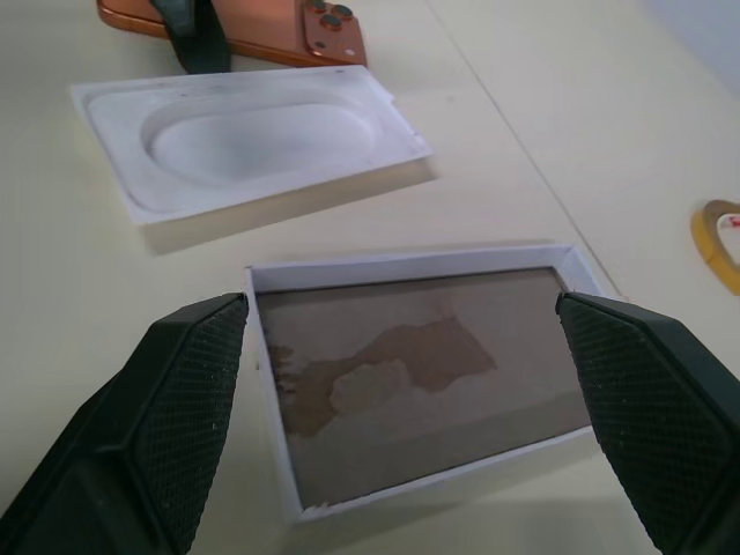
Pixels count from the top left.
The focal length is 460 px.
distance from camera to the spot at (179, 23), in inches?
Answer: ~9.3 in
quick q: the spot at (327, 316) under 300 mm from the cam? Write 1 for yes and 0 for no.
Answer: 1
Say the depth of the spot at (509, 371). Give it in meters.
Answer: ~0.212 m
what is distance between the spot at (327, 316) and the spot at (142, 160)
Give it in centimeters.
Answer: ~11.5 cm
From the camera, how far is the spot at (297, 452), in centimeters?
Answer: ~16.1 cm
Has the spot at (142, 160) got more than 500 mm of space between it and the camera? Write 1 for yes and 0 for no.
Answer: 0
